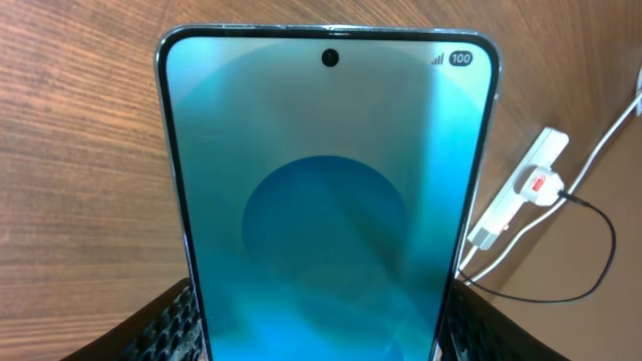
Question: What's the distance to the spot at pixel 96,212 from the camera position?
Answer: Roughly 17.9 centimeters.

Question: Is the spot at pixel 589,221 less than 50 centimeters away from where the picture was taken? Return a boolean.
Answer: False

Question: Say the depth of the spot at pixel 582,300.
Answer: Roughly 70.8 centimeters.

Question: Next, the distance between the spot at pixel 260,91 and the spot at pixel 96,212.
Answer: Roughly 16.1 centimeters.

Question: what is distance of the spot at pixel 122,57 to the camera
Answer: Roughly 15.1 centimeters.

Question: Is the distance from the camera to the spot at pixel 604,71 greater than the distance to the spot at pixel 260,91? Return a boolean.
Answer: True

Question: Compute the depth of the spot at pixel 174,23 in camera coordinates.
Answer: Roughly 15.5 centimeters.

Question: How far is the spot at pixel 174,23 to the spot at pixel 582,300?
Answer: Roughly 91.4 centimeters.

